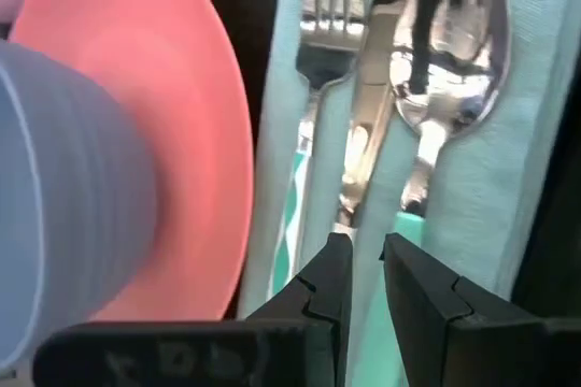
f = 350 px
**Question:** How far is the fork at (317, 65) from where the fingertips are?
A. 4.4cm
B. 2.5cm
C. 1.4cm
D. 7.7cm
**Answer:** D. 7.7cm

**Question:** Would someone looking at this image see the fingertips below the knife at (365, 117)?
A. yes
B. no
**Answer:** A. yes

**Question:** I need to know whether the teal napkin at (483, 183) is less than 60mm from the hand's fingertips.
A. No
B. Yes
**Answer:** B. Yes

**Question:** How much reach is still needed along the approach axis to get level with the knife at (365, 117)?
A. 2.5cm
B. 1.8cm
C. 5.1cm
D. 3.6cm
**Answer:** D. 3.6cm

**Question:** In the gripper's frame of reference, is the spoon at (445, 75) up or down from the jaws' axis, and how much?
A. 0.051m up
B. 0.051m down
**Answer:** A. 0.051m up

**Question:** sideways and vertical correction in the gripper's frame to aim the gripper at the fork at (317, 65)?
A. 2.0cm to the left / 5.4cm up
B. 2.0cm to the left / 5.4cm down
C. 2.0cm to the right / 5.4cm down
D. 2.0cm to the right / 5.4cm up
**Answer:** A. 2.0cm to the left / 5.4cm up

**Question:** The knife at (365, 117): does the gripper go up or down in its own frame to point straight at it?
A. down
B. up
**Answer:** B. up

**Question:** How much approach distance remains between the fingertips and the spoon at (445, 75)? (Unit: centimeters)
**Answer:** 2.4cm.

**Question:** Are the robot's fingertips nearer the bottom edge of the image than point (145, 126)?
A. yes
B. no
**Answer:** A. yes

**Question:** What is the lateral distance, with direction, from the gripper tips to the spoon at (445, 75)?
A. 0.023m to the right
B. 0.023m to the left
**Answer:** A. 0.023m to the right

